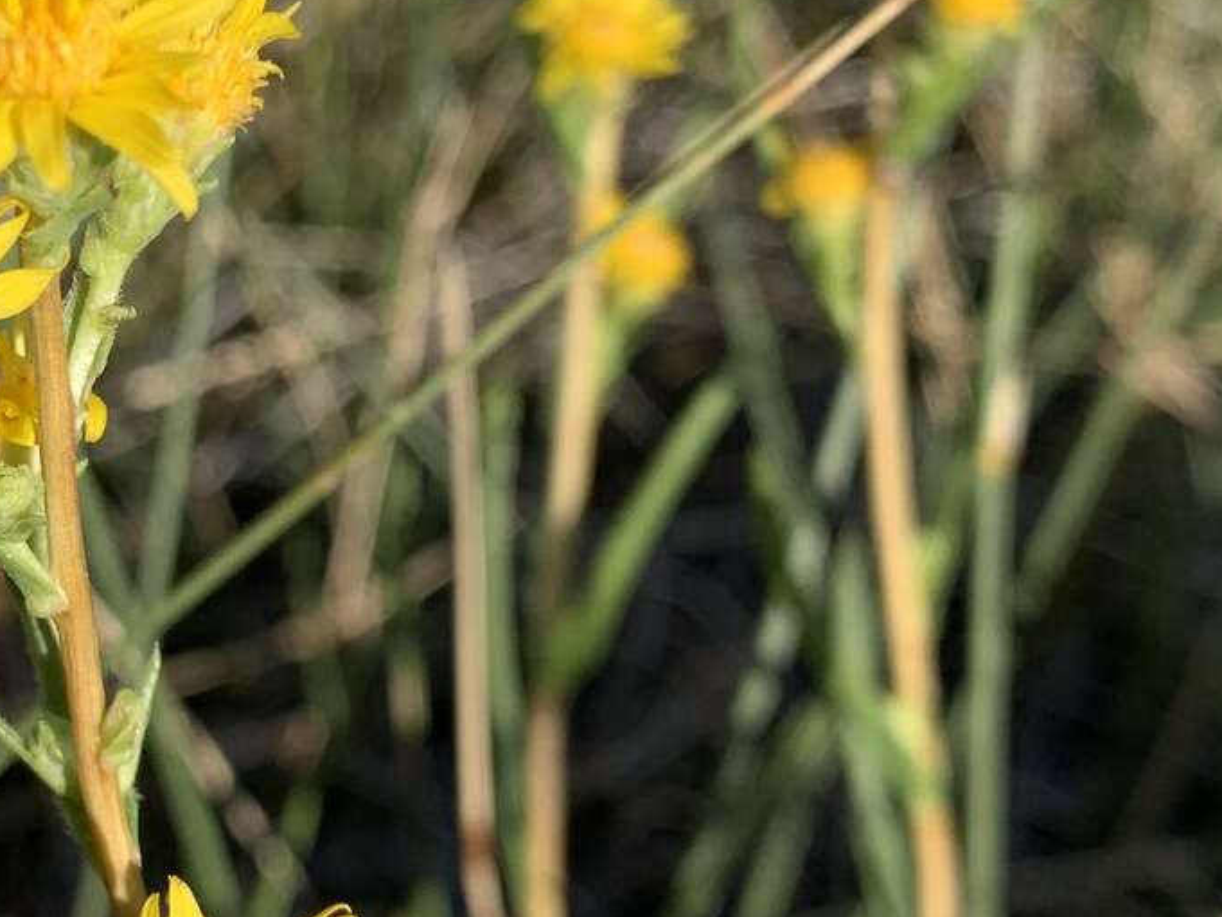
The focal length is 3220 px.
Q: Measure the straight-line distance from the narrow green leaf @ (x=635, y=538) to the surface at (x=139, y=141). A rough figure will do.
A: About 8 cm.
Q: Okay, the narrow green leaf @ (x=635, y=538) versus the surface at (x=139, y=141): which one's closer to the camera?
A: The surface at (x=139, y=141) sits closer.
